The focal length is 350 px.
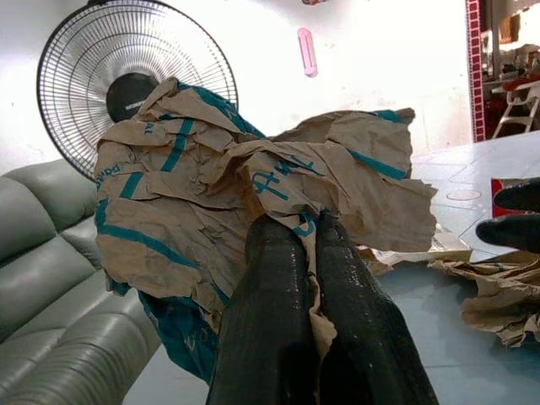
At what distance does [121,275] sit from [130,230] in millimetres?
15

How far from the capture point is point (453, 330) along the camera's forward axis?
10.36 inches

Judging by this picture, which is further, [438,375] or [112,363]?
[112,363]

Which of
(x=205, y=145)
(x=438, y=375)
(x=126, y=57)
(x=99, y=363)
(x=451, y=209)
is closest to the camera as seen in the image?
(x=205, y=145)

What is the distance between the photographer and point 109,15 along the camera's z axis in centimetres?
68.5

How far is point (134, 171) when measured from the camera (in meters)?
0.13

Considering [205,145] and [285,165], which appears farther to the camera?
[205,145]

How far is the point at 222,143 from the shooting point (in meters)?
0.13

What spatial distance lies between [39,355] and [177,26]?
36.62 inches

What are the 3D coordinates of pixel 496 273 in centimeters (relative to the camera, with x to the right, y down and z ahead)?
(20.4, 6.5, 30.8)

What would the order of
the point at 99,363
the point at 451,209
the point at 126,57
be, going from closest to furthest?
the point at 451,209
the point at 126,57
the point at 99,363

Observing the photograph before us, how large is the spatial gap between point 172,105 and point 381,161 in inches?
3.36

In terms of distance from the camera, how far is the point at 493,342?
0.801 feet

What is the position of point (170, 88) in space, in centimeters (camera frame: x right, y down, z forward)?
(-4.3, -4.8, 14.4)

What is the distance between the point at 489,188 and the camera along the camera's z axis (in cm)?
54.3

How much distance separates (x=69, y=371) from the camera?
2.719ft

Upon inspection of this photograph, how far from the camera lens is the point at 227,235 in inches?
4.63

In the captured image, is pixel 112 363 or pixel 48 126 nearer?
pixel 48 126

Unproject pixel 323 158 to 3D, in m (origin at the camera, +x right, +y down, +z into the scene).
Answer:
(0.017, -0.014, 0.111)

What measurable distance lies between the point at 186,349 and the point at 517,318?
25.8cm

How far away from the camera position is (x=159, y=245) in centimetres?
10.8

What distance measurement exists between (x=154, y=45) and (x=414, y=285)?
0.69 meters
